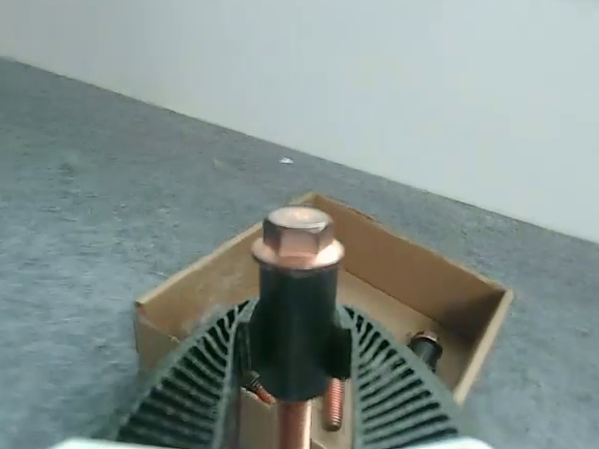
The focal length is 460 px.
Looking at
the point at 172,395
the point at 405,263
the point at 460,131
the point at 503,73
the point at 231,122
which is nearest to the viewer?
the point at 172,395

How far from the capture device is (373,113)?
45.3cm

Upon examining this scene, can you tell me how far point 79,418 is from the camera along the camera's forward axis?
232 millimetres

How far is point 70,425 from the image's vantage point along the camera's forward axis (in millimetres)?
229

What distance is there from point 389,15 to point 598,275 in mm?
291

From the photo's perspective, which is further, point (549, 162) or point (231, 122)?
point (231, 122)

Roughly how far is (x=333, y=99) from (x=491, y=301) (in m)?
0.260

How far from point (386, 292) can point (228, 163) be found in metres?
0.212

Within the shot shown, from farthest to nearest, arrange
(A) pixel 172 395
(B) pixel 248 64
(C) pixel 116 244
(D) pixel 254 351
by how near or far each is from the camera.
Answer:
(B) pixel 248 64 → (C) pixel 116 244 → (D) pixel 254 351 → (A) pixel 172 395

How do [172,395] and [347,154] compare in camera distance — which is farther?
[347,154]

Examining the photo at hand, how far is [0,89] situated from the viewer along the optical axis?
1.696 ft

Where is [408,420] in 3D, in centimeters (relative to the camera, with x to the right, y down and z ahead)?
(1.9, 3.5, 8.2)

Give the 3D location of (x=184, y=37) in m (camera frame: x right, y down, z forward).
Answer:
(-0.118, -0.192, 0.485)

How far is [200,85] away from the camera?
0.505m

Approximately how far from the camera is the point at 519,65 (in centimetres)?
38.7

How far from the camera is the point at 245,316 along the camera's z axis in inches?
4.50

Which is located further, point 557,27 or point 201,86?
point 201,86

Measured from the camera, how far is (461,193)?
0.461m

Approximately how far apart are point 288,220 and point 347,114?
0.381 m

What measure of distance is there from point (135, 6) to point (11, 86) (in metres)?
0.168

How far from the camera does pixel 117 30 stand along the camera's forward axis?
0.509 meters

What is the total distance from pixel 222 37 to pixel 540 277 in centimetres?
37.2

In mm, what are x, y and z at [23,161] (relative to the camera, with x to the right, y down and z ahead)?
(-234, -53, 408)
